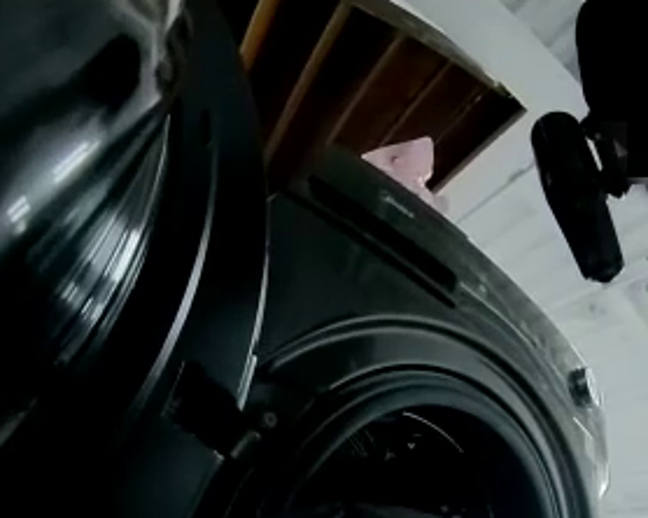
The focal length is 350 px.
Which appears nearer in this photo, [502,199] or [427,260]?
[427,260]

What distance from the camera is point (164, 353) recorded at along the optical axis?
13.5 cm

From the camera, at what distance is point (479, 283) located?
383mm

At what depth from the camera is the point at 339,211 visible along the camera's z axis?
340 millimetres

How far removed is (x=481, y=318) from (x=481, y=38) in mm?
1616

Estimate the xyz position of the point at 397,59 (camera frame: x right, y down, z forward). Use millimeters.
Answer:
(323, -921, 1553)

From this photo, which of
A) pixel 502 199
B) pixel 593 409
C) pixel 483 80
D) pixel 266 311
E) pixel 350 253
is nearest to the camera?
pixel 266 311

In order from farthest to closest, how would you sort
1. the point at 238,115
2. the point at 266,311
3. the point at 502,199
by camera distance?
the point at 502,199 > the point at 266,311 > the point at 238,115

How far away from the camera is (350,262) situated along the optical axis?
1.029ft

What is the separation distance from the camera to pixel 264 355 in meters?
0.235

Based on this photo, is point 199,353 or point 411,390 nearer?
point 199,353

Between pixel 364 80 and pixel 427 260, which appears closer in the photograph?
pixel 427 260

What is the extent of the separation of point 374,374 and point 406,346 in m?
0.045

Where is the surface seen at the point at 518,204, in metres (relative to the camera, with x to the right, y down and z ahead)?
(1.104, -0.348, 1.898)

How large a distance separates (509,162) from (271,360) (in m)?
1.892

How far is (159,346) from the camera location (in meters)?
0.133

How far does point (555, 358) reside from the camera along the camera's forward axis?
0.406 m

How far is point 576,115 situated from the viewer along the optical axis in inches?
56.70

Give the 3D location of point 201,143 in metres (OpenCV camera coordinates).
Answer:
(-0.061, -0.059, 0.175)

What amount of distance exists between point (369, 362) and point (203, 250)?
0.166 m

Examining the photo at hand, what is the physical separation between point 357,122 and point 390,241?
5.423 ft

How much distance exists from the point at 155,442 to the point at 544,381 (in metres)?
0.417

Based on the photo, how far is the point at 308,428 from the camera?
22.0 centimetres
